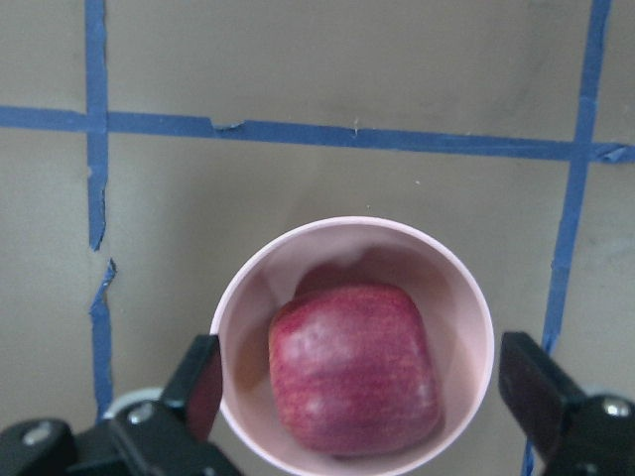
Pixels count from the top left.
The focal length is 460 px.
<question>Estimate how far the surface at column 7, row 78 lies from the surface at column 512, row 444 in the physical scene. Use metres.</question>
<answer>Roughly 0.326m</answer>
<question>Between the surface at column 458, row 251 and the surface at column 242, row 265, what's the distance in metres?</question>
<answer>Roughly 0.113m</answer>
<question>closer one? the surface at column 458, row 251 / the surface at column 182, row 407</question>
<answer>The surface at column 182, row 407</answer>
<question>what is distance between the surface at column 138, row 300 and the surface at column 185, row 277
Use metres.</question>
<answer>Roughly 0.027m</answer>
